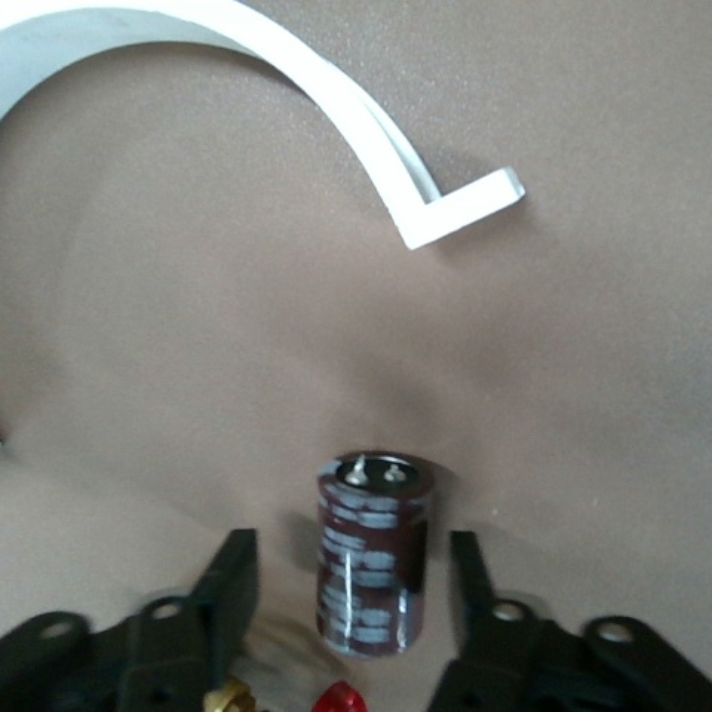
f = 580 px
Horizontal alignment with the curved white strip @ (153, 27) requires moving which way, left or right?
Left, no doubt.
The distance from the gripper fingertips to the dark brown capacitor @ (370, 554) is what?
The gap is 0.029 meters.
